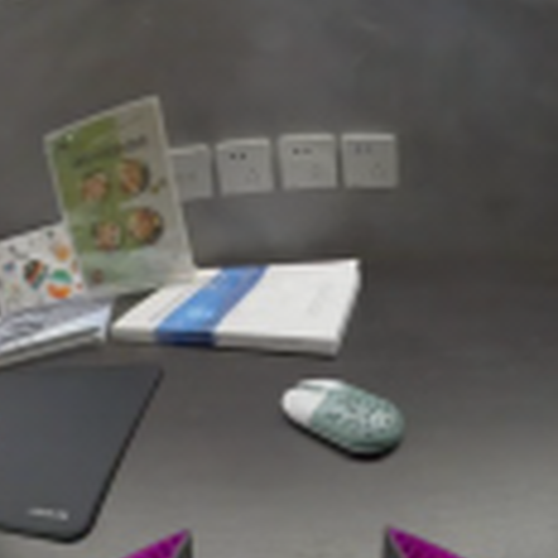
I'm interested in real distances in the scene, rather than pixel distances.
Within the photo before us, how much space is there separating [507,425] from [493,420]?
0.048ft

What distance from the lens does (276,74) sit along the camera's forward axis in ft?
2.094

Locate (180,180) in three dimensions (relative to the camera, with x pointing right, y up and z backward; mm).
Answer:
(-165, 175, -698)

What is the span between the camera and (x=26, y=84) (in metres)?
0.638

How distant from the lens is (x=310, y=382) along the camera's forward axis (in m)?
0.378

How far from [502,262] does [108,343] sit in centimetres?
68.7

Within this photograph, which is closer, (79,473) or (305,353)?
(79,473)

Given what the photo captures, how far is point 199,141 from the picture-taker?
681 millimetres

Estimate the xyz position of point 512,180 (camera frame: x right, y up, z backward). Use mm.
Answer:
(415, 201, -666)

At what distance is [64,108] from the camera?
0.659m

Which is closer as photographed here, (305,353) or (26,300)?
(305,353)

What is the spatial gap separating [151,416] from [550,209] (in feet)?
2.490

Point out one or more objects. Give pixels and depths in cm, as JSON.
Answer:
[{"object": "green printed card", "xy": [117, 185], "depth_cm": 63.3}, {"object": "dark mouse mat", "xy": [40, 444], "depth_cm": 33.2}, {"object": "grey table", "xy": [459, 343], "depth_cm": 46.2}, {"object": "pale grey-green mouse", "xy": [343, 416], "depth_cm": 31.8}]

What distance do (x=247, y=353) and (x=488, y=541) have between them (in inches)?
13.02

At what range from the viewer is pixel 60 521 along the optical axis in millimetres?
242

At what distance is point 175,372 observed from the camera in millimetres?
449

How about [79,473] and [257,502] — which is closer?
[257,502]

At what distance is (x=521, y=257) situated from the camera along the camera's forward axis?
0.710 metres
